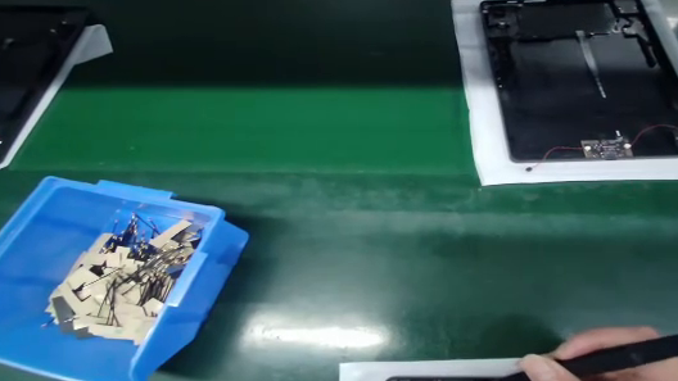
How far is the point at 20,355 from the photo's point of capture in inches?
10.56

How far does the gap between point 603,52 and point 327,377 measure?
0.419 metres

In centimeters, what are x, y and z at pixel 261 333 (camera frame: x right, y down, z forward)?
(-4.9, 12.4, 27.6)

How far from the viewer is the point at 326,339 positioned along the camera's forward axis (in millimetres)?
266

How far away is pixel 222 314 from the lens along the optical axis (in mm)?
291

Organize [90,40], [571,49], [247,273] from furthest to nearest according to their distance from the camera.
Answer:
[90,40], [571,49], [247,273]

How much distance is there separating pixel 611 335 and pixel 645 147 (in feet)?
0.715

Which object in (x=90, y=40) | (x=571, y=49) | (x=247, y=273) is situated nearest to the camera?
(x=247, y=273)

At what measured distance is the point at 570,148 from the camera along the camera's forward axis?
0.307 metres

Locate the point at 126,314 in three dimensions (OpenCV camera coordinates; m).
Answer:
(-0.134, 0.105, 0.281)

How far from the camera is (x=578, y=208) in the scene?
0.917ft

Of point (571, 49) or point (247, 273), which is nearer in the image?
point (247, 273)

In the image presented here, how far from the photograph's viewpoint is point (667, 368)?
15.8cm

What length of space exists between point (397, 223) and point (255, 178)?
0.122 m

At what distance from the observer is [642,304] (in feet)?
0.800

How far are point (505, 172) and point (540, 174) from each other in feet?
0.088

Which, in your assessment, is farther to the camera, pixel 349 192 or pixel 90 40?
pixel 90 40

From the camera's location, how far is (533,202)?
0.287 metres

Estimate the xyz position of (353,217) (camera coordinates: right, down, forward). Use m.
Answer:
(0.012, 0.027, 0.305)

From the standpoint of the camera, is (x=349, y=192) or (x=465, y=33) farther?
(x=465, y=33)

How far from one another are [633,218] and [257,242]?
27.5cm

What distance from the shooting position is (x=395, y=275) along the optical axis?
27.9 centimetres

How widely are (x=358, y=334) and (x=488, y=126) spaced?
235 mm
